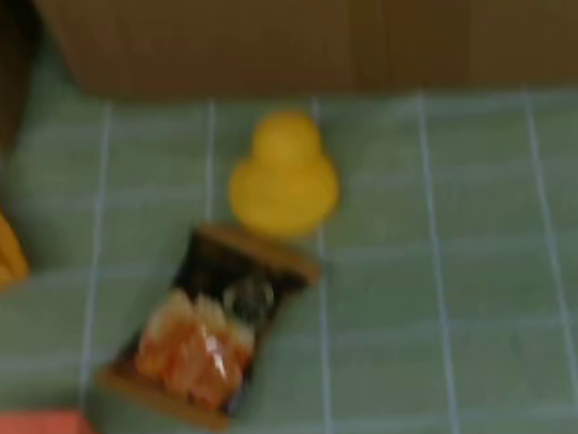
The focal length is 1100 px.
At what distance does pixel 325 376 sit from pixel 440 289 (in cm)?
6.0

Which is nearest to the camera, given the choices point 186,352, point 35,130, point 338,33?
point 186,352

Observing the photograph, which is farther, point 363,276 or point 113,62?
point 113,62

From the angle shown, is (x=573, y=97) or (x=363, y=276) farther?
(x=573, y=97)

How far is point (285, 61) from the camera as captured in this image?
49.3 cm

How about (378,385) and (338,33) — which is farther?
(338,33)

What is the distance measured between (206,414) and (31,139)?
0.570 feet

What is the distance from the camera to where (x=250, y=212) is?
46.1cm

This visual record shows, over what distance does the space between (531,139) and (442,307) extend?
0.315 feet

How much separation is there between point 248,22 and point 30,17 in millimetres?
127

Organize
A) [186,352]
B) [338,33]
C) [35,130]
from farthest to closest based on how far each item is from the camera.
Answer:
[35,130] → [338,33] → [186,352]

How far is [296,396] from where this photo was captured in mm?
425

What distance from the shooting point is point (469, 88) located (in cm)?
50.5

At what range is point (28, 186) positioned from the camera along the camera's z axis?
19.80 inches

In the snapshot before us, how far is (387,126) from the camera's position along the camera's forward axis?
50.1 centimetres

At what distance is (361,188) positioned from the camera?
0.48m

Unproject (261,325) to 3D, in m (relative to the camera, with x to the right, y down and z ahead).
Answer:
(-0.011, 0.042, 0.429)

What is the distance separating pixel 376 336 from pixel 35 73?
220 millimetres

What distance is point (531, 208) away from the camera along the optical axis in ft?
1.52

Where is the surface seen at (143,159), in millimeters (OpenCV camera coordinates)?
(-65, -25, 505)

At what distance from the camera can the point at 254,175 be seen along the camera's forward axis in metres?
0.46

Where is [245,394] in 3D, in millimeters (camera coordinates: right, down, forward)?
(-17, 69, 428)

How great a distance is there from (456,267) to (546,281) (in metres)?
0.04
